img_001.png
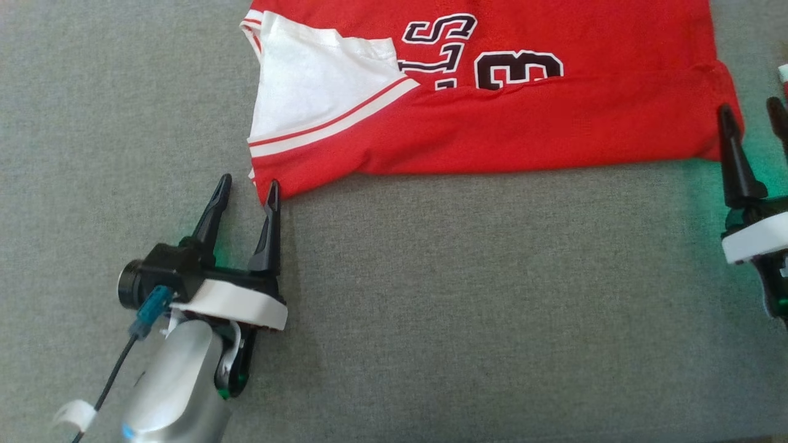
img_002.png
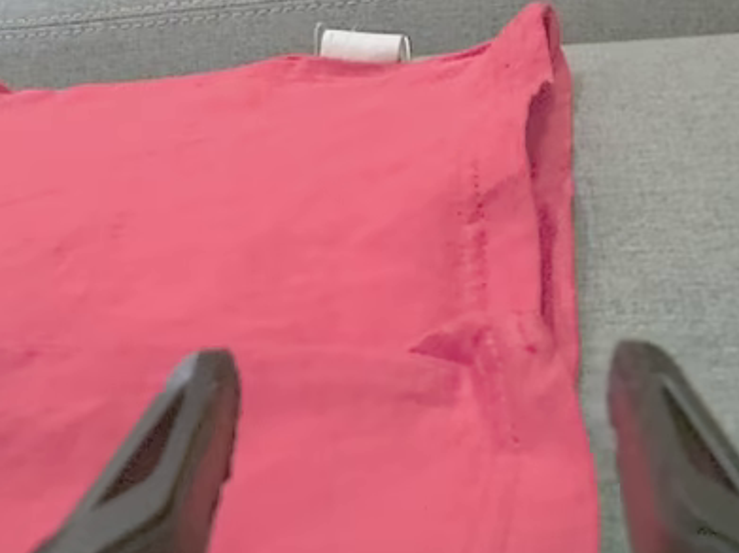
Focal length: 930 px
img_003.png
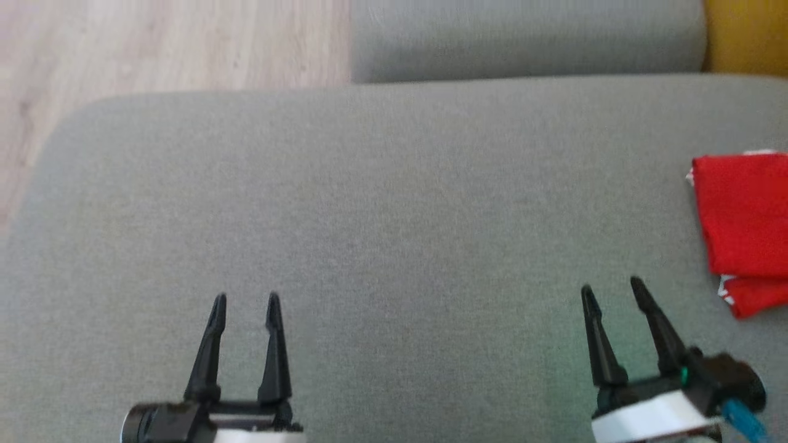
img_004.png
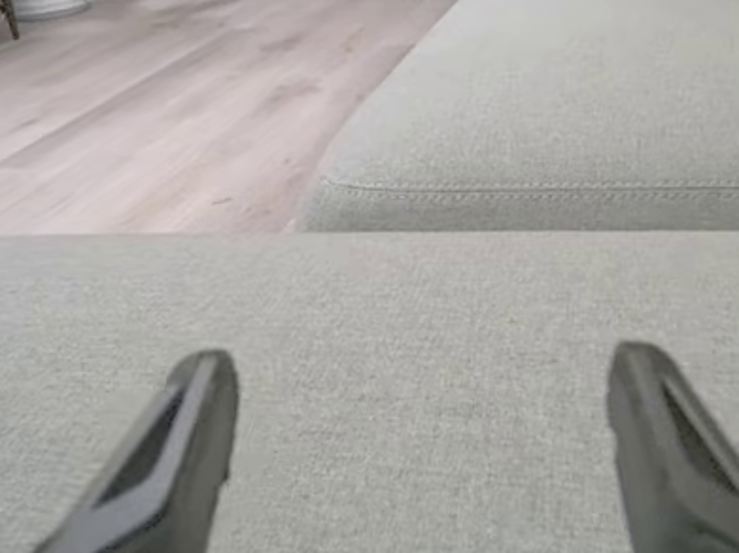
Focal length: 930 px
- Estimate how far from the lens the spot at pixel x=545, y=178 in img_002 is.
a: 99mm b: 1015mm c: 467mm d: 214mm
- d
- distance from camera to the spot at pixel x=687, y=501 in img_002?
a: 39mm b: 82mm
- b
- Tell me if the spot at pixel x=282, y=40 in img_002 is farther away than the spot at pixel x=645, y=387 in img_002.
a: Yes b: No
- a
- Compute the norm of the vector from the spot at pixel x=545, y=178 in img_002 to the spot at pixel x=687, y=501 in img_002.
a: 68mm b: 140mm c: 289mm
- b
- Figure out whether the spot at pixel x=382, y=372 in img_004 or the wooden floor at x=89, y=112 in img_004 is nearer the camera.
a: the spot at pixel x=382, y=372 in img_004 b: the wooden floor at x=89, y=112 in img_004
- a
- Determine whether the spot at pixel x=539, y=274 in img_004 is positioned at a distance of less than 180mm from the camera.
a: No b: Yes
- a
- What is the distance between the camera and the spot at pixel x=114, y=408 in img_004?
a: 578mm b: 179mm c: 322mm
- c
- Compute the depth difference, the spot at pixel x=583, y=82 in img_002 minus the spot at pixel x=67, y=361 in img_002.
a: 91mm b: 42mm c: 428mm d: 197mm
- a
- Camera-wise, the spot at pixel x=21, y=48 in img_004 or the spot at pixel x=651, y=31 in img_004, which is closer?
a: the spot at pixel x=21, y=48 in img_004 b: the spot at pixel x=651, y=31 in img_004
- b
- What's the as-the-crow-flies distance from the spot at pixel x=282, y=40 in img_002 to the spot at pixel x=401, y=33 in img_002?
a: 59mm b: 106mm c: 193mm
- a
